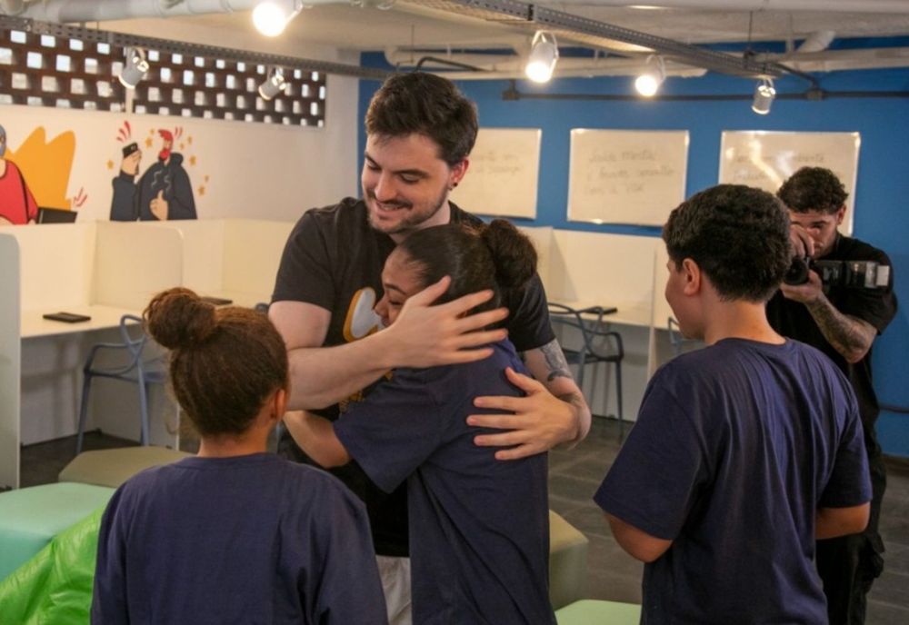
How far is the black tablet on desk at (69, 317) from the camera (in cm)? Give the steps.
Opposite edges: (43, 314), (89, 320)
Actual size ≈ 24.5 cm
Size in pixels = √((89 − 43)² + (320 − 314)²) = 46 px
Focal length ≈ 1070 px
Distance = focal length × actual size / size in pixels = 1070 × 24.5 / 46 = 569.9 cm
